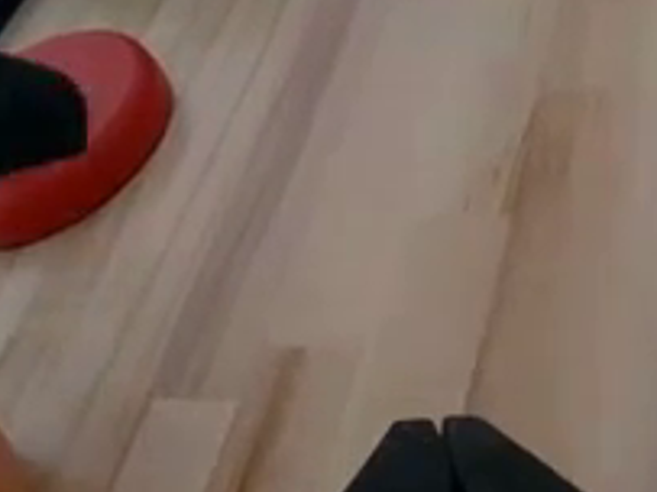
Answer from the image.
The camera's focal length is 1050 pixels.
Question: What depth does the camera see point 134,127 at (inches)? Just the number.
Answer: 21.2

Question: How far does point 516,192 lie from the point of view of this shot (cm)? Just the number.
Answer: 43.0

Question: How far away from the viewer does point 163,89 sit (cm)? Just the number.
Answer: 56.4

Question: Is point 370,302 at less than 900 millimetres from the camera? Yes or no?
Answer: Yes

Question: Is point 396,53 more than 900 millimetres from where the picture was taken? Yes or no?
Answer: No

